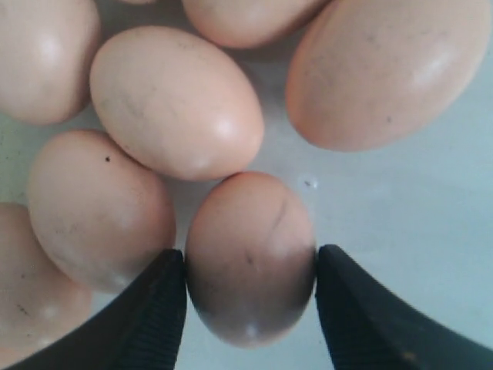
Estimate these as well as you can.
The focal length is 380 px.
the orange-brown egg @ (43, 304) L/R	Left.
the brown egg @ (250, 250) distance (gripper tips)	2 centimetres.
